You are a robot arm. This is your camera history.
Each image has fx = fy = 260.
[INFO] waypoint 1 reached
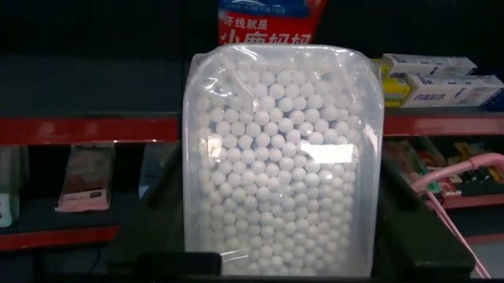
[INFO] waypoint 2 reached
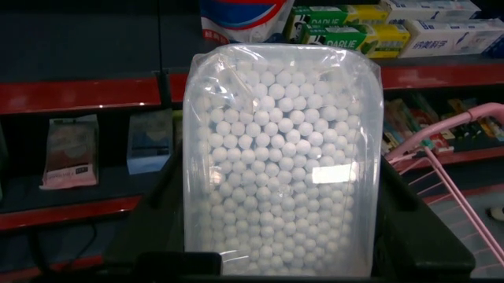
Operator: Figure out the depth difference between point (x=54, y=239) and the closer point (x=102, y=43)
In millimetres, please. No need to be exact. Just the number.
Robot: 555
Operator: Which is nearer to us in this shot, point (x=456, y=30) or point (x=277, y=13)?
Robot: point (x=277, y=13)
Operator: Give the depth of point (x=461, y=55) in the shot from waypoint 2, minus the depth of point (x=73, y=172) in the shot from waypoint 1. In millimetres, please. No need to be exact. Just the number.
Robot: -213
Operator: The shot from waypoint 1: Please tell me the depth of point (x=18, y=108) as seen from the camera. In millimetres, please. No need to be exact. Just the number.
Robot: 364
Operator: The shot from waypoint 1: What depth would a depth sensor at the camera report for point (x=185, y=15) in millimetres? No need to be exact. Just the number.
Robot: 568
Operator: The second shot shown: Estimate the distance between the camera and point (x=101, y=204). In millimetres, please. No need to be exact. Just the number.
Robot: 671
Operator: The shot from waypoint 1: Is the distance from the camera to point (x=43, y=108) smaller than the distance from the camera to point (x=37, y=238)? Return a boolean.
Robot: True
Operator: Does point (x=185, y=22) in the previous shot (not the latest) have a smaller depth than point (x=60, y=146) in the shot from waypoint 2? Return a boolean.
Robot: True
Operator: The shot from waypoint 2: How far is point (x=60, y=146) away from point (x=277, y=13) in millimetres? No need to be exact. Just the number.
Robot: 656
